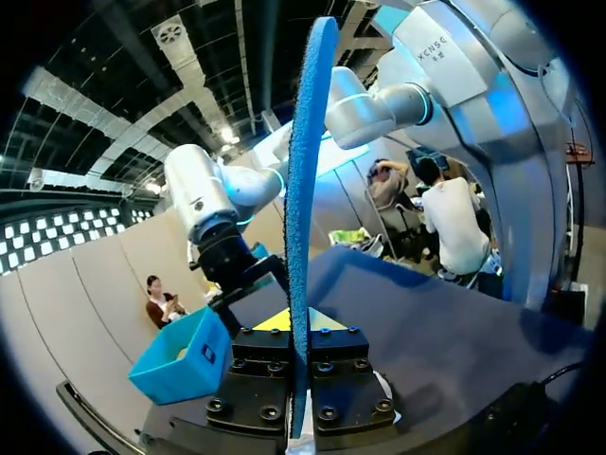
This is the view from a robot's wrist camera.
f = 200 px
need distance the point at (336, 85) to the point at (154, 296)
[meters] The distance from the point at (336, 85) to the point at (154, 296) is 2.49m.
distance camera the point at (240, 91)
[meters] Along the camera's viewing axis, the point at (240, 91) is 4.05m out.
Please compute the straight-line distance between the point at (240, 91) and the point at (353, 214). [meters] Measured point to point, the point at (240, 91) and the point at (353, 214) are 4.44m apart.
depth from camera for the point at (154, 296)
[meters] Looking through the camera, the point at (154, 296) is about 1.76m away.
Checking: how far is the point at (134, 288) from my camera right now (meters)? Relative to the camera, the point at (134, 288) sits at a depth of 1.67m.
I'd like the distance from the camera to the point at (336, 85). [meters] Along the camera's viewing axis, the point at (336, 85) is 0.32m out.
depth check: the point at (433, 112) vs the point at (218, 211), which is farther Seen from the camera, of the point at (433, 112) and the point at (218, 211) the further one is the point at (433, 112).
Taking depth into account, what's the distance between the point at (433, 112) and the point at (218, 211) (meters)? The distance separating the point at (433, 112) and the point at (218, 211) is roughly 0.57m.
